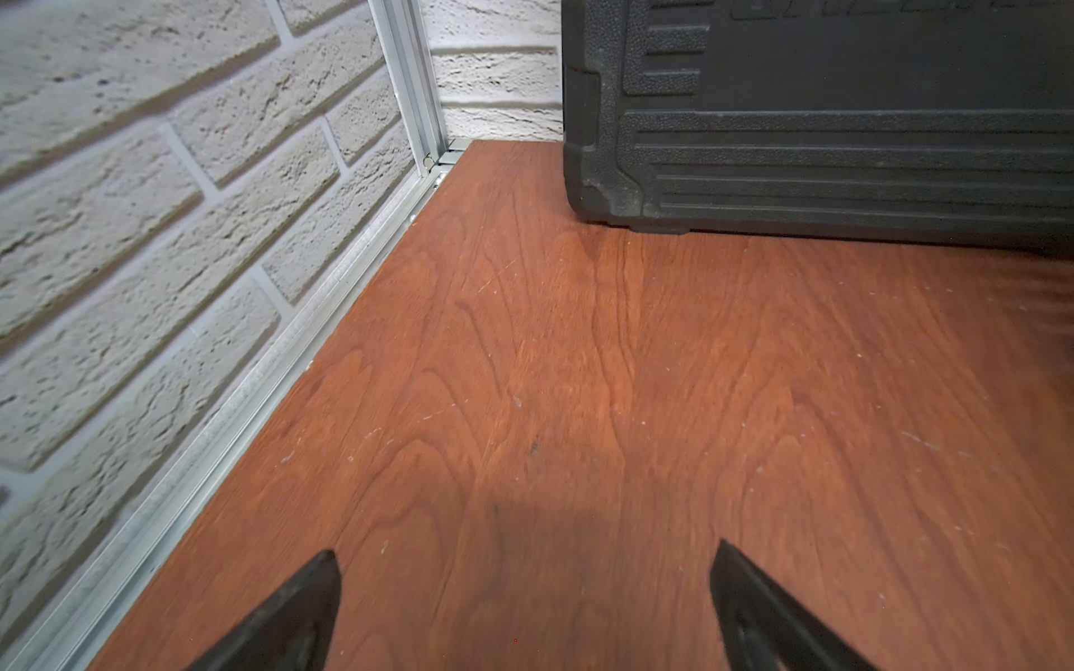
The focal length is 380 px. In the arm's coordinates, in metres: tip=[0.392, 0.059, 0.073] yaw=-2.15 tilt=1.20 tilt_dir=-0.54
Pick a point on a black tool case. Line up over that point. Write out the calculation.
Black tool case: at (814, 116)
Where the gripper would land: (543, 611)
Error right in the image: about 0.150 m
Error up in the image: about 0.183 m
Image right, in the arm's axes = (cos(yaw), sin(yaw)) = (cos(-2.15), sin(-2.15)) = (-0.547, -0.837)
Image up, in the arm's axes = (-sin(yaw), cos(yaw)) = (0.837, -0.547)
Move = error right * image right + error up * image up = 0.150 * (-0.547, -0.837) + 0.183 * (0.837, -0.547) = (0.071, -0.226) m
Target = tip + move = (0.392, 0.059) + (0.071, -0.226) = (0.463, -0.167) m
Distance to move = sqrt(0.071^2 + (-0.226)^2) = 0.237 m
Lined up to begin with (within 0.02 m)? 0.237 >= 0.02, so no
